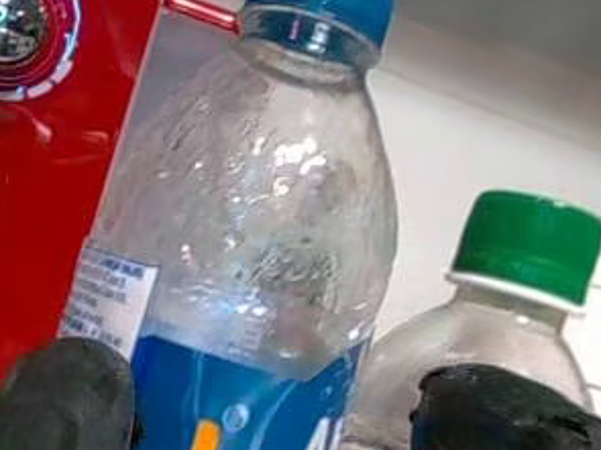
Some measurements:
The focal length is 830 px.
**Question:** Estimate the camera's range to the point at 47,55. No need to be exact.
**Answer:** I'd estimate 43 centimeters.

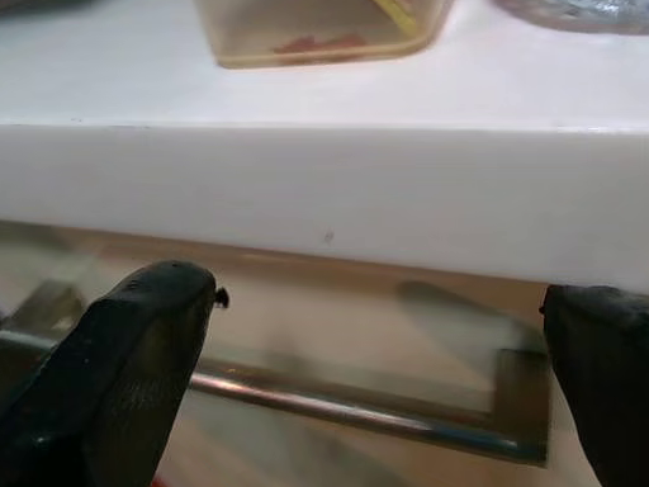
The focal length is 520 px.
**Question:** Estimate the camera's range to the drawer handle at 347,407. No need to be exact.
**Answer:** I'd estimate 16 centimeters.

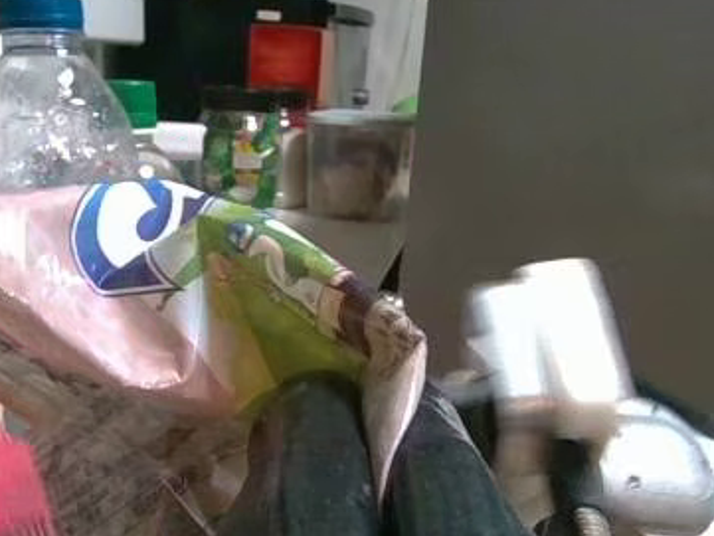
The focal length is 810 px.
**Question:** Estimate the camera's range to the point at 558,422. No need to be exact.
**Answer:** I'd estimate 21 centimeters.

